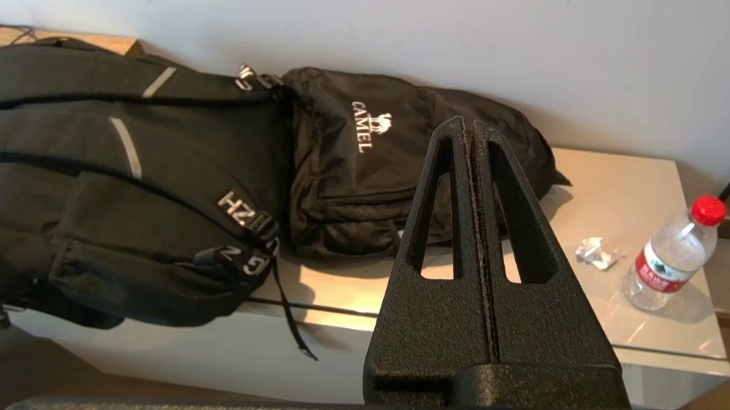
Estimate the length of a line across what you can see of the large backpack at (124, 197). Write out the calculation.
Physical span ~ 30.2 cm
Endpoints: (124, 58), (124, 316)
Span in pixels = 316 - 58 = 258 px
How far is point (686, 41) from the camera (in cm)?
64.2
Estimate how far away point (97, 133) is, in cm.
49.0
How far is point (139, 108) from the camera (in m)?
0.543
